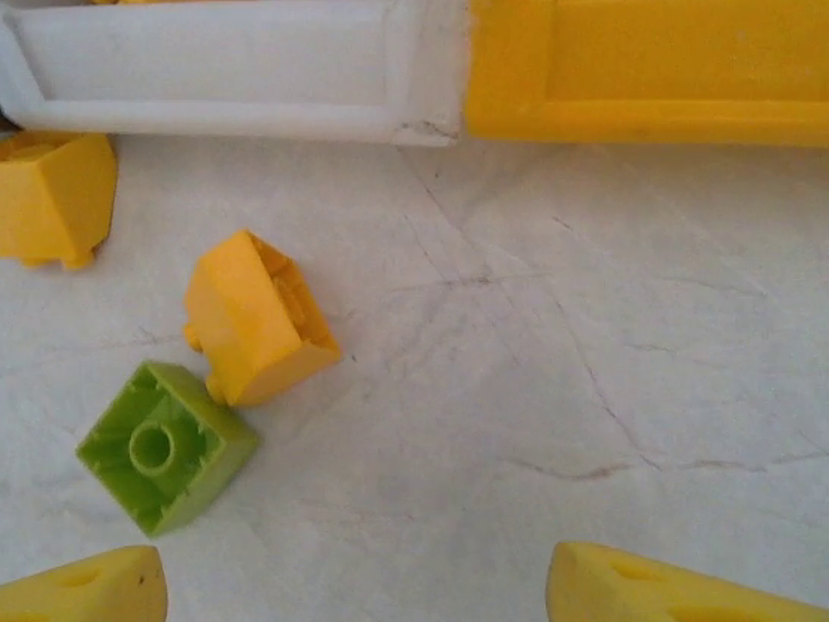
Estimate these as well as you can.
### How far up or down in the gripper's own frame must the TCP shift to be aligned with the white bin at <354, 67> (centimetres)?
The up/down move of the end effector in its own frame that lines it up with the white bin at <354, 67> is 7.2 centimetres up.

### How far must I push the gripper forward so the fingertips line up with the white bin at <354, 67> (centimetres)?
I'd say 6.8 centimetres.

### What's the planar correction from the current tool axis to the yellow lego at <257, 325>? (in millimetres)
The alignment correction needed for the yellow lego at <257, 325> in the gripper's own frame is 21 millimetres to the left and 20 millimetres up.

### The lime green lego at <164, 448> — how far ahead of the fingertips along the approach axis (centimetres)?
The lime green lego at <164, 448>: 5.8 centimetres.

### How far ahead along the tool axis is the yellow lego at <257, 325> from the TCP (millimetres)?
52 millimetres in the pointing direction.

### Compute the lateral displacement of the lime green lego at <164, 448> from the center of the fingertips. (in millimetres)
It comes to 49 millimetres to the left.

